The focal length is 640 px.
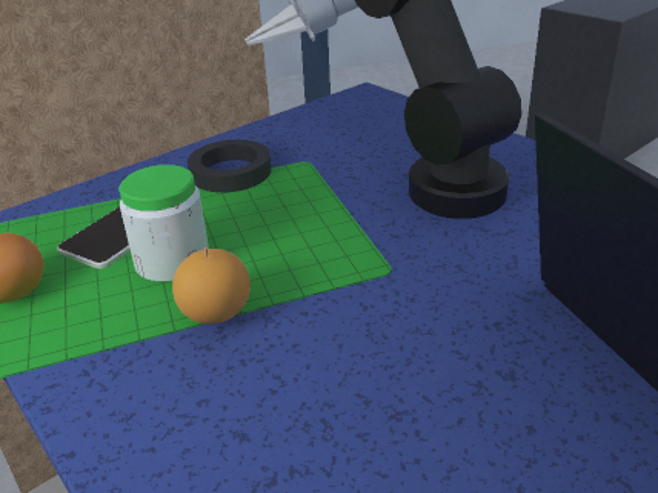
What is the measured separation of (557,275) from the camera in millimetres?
603

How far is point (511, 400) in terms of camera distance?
1.723ft

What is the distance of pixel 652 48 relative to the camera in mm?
2379

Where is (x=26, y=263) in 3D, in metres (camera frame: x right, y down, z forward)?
(-0.294, 0.016, 0.629)

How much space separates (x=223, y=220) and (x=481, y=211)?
30.5cm

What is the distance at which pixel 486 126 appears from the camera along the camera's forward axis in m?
0.697

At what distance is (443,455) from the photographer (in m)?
0.486

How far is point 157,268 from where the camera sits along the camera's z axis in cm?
65.3

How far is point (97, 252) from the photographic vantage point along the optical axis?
0.707 metres

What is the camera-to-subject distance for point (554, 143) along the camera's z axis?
1.692 ft

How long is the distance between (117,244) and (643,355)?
53.5 cm

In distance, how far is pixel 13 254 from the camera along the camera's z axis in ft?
2.041

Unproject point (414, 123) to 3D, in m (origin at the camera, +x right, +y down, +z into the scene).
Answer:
(0.099, -0.143, 0.733)

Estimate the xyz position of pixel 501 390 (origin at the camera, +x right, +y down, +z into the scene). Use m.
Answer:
(0.142, 0.118, 0.533)
